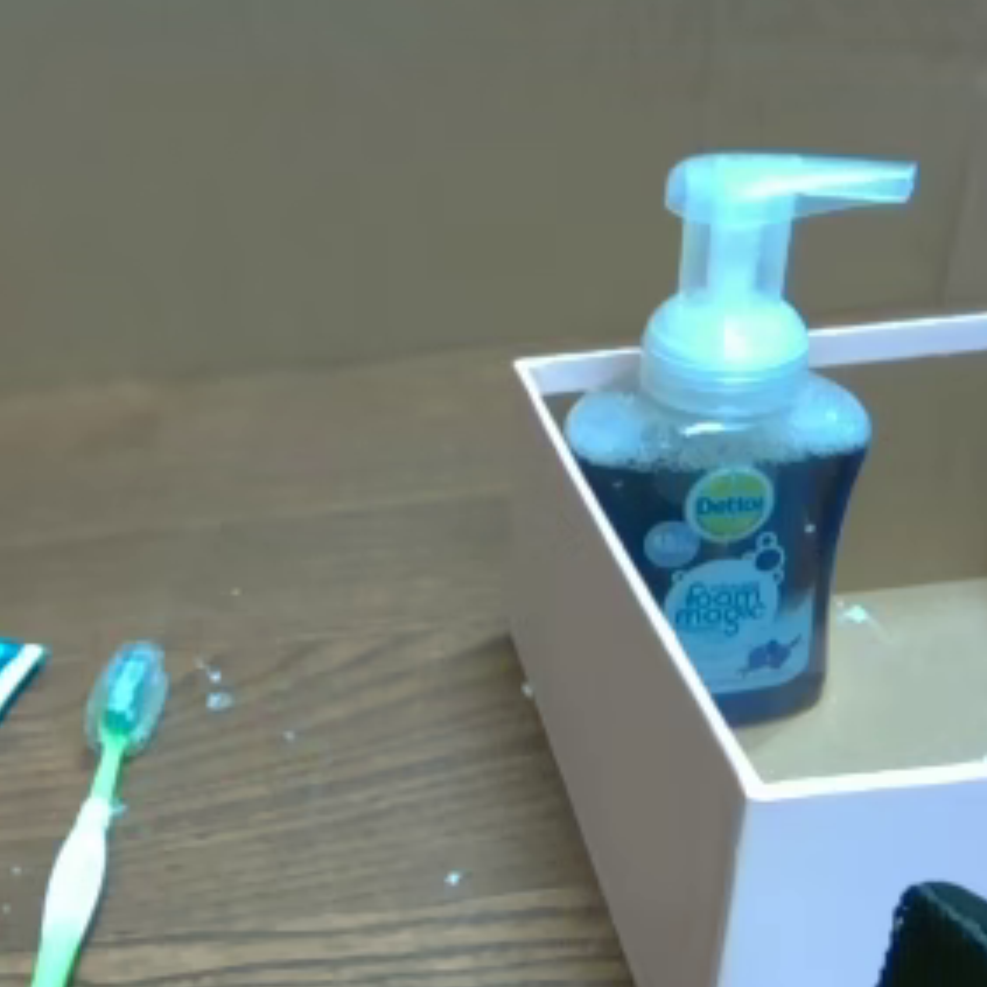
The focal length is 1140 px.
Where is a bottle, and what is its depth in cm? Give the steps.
Position in the image: (726, 442)
Opposite edges: (581, 400), (863, 452)
Size in the image = √((863 - 581)² + (452 - 400)²) = 287 px
True size ≈ 7.7 cm
Depth = focal length · true size / size in the image = 1140 · 7.7 / 287 = 30.6 cm
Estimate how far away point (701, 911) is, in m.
0.22
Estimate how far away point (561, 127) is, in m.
0.56
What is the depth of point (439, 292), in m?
0.60
